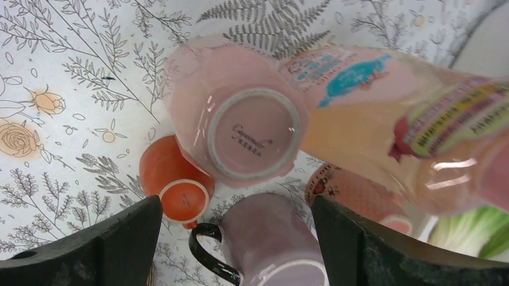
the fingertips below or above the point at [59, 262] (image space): Above.
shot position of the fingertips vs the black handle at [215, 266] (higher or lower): Higher.
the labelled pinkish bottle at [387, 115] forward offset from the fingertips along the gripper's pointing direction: 2 cm.
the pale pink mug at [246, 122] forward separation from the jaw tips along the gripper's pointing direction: 2 cm.
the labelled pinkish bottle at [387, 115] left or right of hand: Right.
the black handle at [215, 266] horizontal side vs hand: Left.
